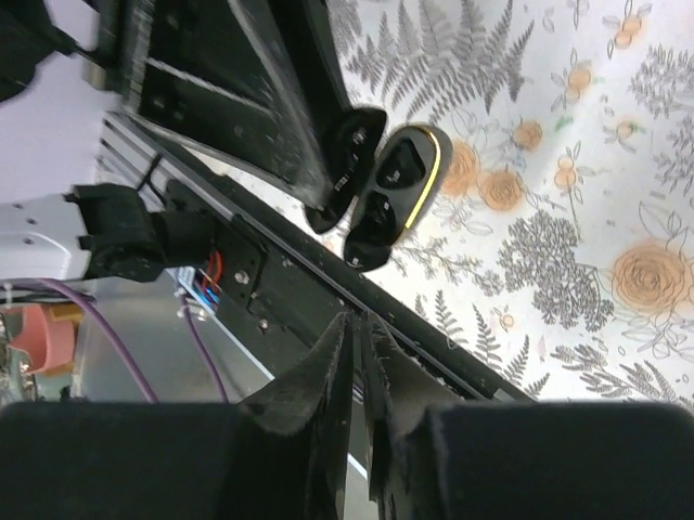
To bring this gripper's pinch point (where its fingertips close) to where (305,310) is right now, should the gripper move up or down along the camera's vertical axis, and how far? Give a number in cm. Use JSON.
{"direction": "down", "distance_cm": 2.9}

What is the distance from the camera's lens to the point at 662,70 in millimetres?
256

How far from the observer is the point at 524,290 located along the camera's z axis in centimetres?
31.6

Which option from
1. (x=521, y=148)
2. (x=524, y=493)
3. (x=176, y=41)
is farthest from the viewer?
(x=521, y=148)

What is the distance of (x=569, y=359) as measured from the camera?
29.9 centimetres

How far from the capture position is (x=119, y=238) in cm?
42.5

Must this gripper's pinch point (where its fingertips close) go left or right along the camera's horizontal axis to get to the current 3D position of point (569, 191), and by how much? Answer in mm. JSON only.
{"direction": "right", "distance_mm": 138}

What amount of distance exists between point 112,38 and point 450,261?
25.6 cm

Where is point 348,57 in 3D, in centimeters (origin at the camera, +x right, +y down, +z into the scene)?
(0.2, -17.2, 39.9)

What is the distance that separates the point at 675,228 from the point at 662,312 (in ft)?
0.161

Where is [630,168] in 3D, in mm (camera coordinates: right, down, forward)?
(166, -54, 269)

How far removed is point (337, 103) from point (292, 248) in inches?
11.29

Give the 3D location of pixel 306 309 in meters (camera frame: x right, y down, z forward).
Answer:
(-0.039, 0.047, 0.452)

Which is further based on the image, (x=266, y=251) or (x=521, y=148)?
(x=266, y=251)

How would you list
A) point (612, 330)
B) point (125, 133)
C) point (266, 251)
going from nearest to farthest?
point (612, 330), point (266, 251), point (125, 133)

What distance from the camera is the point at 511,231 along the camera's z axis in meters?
0.318

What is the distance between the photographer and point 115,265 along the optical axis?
0.432 metres

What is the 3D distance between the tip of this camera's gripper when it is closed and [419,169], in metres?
0.059

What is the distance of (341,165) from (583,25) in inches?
8.37

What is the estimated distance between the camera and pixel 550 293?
0.999ft

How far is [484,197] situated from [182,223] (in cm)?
32.1

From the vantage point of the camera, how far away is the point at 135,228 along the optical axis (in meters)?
0.440

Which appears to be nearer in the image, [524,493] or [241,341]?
[524,493]

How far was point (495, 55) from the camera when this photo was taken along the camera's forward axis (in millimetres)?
317

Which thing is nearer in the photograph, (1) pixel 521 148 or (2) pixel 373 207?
(2) pixel 373 207

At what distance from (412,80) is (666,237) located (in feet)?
0.679

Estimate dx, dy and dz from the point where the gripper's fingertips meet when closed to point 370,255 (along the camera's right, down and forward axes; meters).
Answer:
(0.005, -0.022, 0.022)
